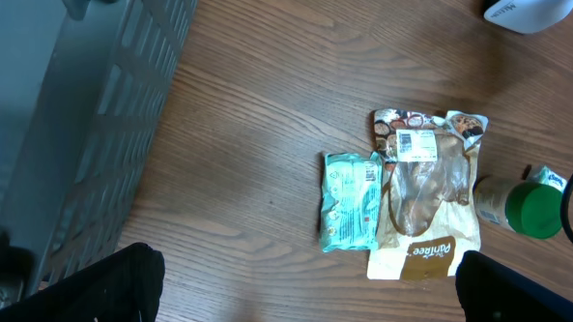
How far in the gripper's pointing direction does the basket at (x=96, y=122) lie beyond the fingertips (cm)?
=> 6.5
Left/right offset of the basket at (x=96, y=122) with respect to the end effector (cm)? Count left as positive.
=> +9.8
Does the hand have to go higher or lower in its camera image to point at the basket at (x=96, y=122)?
=> up
